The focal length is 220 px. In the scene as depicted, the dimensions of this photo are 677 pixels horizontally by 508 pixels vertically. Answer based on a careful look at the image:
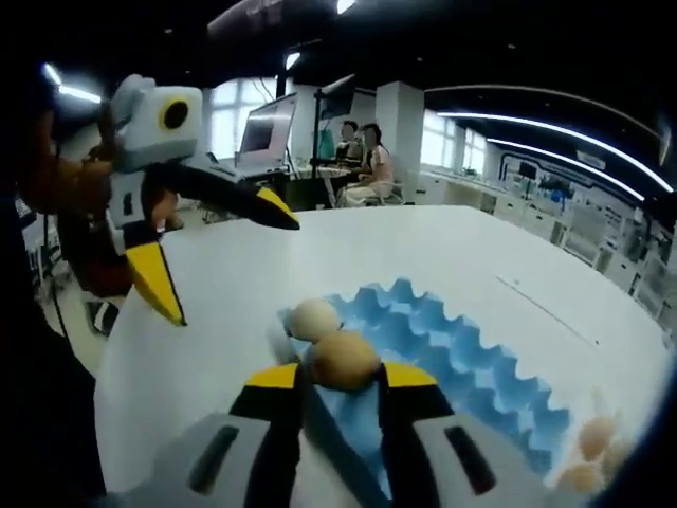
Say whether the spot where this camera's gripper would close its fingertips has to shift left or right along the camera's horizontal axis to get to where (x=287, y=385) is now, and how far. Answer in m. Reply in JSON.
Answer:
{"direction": "left", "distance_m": 0.033}

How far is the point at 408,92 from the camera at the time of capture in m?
3.25

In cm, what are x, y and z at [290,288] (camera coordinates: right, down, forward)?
(-6.2, 3.2, 26.8)

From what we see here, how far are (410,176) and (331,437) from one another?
383.5 cm

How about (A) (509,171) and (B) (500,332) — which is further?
(A) (509,171)

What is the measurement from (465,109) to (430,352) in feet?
19.20

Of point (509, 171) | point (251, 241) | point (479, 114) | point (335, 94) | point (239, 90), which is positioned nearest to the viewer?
point (251, 241)

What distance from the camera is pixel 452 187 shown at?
2.73 meters

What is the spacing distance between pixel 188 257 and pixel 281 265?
0.18 metres

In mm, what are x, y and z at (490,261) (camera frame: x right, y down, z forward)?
(301, -1, 376)

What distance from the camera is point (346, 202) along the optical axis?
7.117ft

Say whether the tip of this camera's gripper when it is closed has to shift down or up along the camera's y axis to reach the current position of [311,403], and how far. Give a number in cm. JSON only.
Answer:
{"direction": "down", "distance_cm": 4.7}

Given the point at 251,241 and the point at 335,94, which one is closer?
the point at 251,241

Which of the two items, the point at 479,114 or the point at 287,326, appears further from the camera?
the point at 479,114

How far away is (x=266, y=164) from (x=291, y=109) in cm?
18.8

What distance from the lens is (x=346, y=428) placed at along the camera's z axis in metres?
0.10

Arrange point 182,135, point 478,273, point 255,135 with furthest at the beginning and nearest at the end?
point 255,135 > point 478,273 > point 182,135

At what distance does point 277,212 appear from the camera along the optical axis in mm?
184

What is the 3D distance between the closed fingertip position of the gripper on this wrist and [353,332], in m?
0.01

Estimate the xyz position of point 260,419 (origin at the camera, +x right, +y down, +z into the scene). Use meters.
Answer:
(-0.025, 0.049, 0.053)

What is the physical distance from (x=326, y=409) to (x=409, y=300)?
15.1 cm

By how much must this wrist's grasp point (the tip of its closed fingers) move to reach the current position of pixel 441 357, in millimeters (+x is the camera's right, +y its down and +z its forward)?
(63, 15, 14)

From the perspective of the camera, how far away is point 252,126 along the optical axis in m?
0.67

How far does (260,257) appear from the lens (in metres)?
0.34

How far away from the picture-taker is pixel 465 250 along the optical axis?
42.0 cm

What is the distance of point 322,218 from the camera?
0.55 m

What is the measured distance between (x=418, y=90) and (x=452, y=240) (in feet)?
15.16
